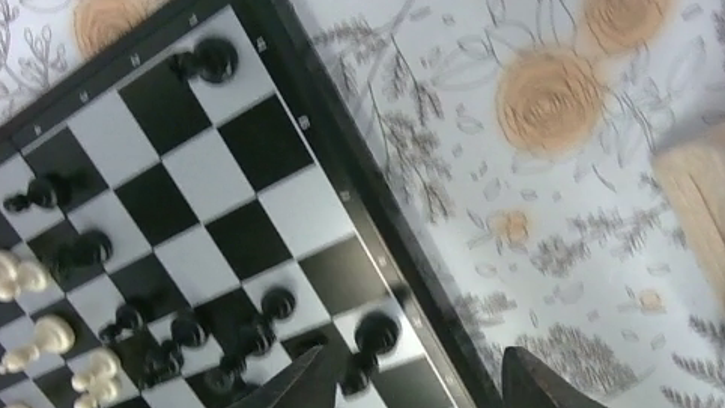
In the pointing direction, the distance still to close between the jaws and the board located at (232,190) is 11 cm.
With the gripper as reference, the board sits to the left.
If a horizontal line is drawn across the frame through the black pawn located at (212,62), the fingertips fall below it.
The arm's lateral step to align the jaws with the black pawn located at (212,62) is 8 cm to the left.
